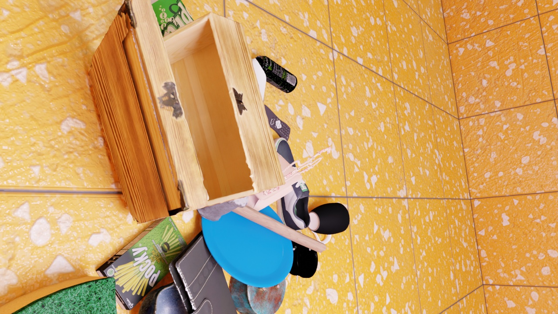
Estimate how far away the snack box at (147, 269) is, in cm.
68.0
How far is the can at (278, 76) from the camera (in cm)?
102.5
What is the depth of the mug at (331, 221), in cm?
108.3
